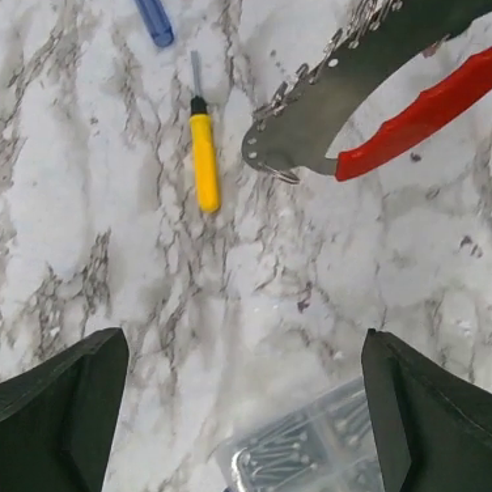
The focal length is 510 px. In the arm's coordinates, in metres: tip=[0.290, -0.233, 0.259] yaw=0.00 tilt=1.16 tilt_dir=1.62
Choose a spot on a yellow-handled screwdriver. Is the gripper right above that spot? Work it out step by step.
Yellow-handled screwdriver: pixel (206, 174)
Spot straight below the gripper: (298, 396)
Gap right in the image ≈ -0.068 m
Gap up in the image ≈ 0.171 m
Image right, in the arm's axes = (cos(yaw), sin(yaw)) = (cos(0.00), sin(0.00)) = (1.000, 0.000)
Image up, in the arm's axes = (-sin(yaw), cos(yaw)) = (0.000, 1.000)
Move = gap right × image right + gap up × image up = -0.068 × (1.000, 0.000) + 0.171 × (0.000, 1.000) = (-0.068, 0.171) m
Target = tip + move = (0.290, -0.233) + (-0.068, 0.171) = (0.222, -0.062) m
Length of the move = √((-0.068)² + 0.171²) = 0.184 m
Lined up (within 0.02 m)? 0.184 ≥ 0.02, so no
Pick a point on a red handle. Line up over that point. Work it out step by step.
Red handle: pixel (448, 100)
Spot straight below the gripper: (298, 396)
Gap right in the image ≈ 0.082 m
Gap up in the image ≈ 0.118 m
Image right, in the arm's axes = (cos(yaw), sin(yaw)) = (cos(0.00), sin(0.00)) = (1.000, 0.000)
Image up, in the arm's axes = (-sin(yaw), cos(yaw)) = (0.000, 1.000)
Move = gap right × image right + gap up × image up = 0.082 × (1.000, 0.000) + 0.118 × (0.000, 1.000) = (0.082, 0.118) m
Target = tip + move = (0.290, -0.233) + (0.082, 0.118) = (0.372, -0.115) m
Length of the move = √(0.082² + 0.118²) = 0.144 m
Lined up before the move (within 0.02 m)? 0.144 ≥ 0.02, so no
